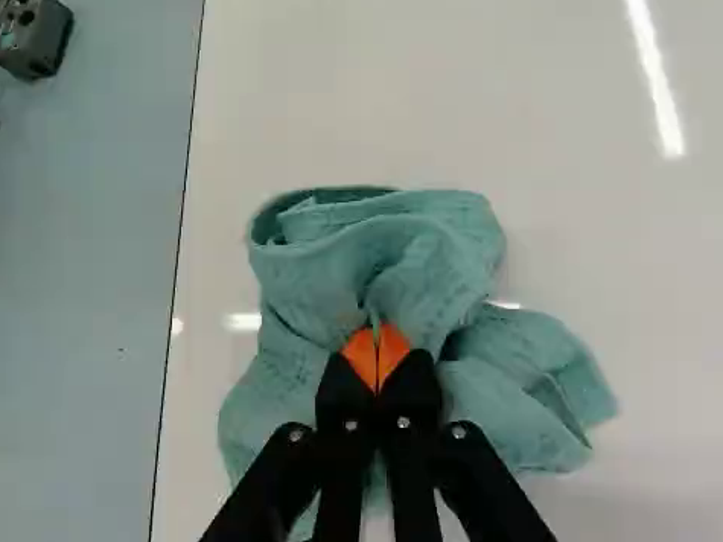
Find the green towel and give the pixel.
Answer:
[376,241]

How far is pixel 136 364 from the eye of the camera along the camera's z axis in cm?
116.1

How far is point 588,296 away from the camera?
0.181m

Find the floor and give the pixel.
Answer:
[43,265]

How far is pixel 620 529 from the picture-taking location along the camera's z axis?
15.0 centimetres

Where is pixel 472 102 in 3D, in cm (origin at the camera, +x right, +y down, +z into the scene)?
(7.1, -10.7, 23.1)

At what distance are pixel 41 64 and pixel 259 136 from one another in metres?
2.100

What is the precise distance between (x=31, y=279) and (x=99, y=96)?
31.37 inches

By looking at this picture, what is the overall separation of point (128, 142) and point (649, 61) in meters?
1.674

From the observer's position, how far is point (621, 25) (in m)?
0.220

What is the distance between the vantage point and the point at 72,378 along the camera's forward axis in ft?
3.982

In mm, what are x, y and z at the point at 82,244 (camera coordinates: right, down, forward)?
(-1022, -97, 1364)

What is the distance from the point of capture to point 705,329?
0.163m

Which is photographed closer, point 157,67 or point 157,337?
point 157,337

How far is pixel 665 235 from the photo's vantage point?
7.06 inches

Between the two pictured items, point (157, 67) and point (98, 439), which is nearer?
point (98, 439)

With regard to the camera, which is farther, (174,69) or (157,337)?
(174,69)

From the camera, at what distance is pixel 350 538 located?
91mm

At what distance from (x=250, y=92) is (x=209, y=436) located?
0.811 ft
